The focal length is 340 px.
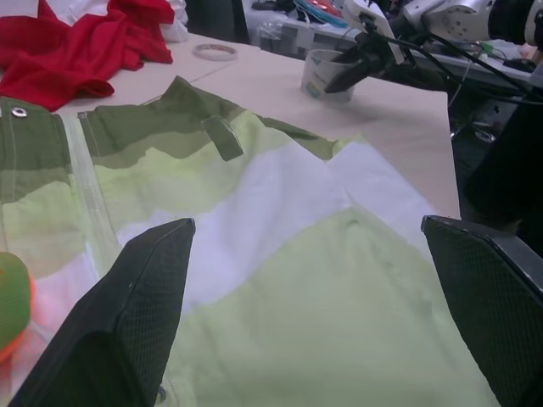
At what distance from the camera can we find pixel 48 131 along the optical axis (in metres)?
0.32

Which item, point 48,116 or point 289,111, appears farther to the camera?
point 289,111

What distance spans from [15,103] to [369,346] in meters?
0.40

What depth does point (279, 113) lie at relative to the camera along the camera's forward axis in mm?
461

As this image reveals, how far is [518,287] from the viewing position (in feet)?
0.20

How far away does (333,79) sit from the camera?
0.49m

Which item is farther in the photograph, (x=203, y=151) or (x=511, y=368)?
(x=203, y=151)

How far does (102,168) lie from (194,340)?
0.18m

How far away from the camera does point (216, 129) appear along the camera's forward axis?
0.37m

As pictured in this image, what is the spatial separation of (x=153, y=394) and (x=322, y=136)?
38.2 cm

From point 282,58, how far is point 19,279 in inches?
26.11

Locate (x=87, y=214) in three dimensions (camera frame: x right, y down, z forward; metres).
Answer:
(-0.133, 0.007, 0.241)

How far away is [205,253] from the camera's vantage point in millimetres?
228

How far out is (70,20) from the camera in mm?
540

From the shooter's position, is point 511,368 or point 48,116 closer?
point 511,368

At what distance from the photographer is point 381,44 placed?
43.2 cm

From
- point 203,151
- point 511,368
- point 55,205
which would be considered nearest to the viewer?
point 511,368

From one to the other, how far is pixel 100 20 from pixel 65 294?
1.687 feet

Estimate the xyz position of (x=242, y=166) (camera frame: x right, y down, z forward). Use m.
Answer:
(-0.027, -0.036, 0.315)

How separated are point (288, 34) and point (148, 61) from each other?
0.71 m

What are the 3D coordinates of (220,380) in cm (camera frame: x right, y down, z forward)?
(-2.5, 8.5, 16.1)

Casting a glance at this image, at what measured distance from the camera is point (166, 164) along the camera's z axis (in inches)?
12.11

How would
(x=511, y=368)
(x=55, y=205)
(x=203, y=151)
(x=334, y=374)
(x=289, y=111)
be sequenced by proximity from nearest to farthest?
(x=511, y=368) < (x=334, y=374) < (x=55, y=205) < (x=203, y=151) < (x=289, y=111)
